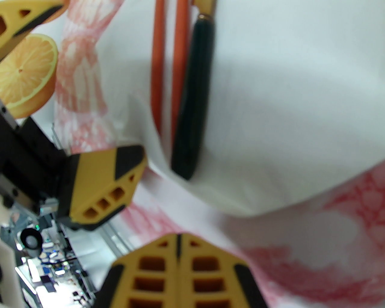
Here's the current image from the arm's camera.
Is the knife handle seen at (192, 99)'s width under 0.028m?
yes
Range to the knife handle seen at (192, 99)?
I'd say 9.3cm.
